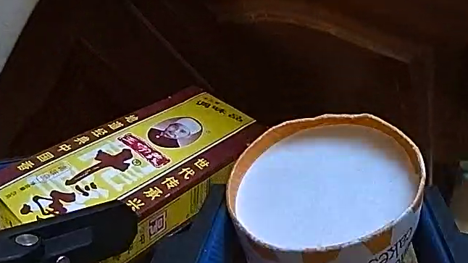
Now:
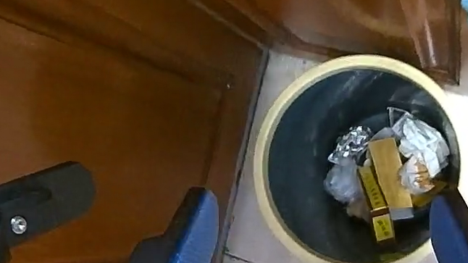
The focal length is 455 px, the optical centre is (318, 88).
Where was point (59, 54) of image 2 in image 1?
hidden
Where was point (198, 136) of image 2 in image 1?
hidden
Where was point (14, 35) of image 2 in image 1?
hidden
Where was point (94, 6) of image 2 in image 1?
hidden
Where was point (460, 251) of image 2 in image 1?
on the gripper
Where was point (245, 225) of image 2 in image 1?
out of view
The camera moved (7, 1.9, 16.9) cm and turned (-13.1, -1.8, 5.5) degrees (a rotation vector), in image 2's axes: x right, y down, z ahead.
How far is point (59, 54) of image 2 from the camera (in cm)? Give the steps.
Same point in image 1: hidden, so can't triangulate
Estimated depth ≈ 36.6 cm
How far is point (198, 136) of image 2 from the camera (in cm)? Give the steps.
Same point in image 1: hidden, so can't triangulate
Estimated depth ≈ 65.2 cm
